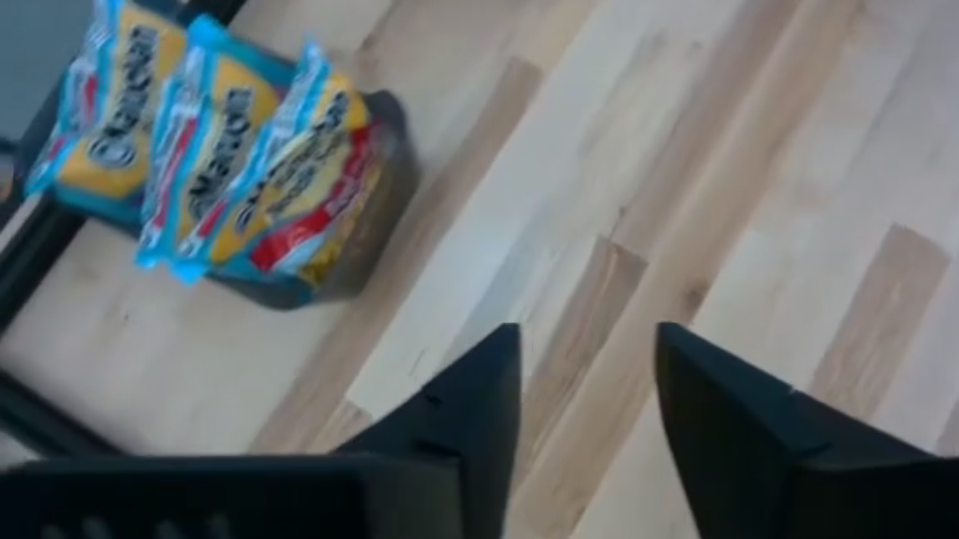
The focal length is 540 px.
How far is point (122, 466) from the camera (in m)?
0.035
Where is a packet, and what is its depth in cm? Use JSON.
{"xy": [90, 167], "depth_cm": 29.2}
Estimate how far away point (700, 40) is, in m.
0.398
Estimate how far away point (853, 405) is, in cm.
35.8
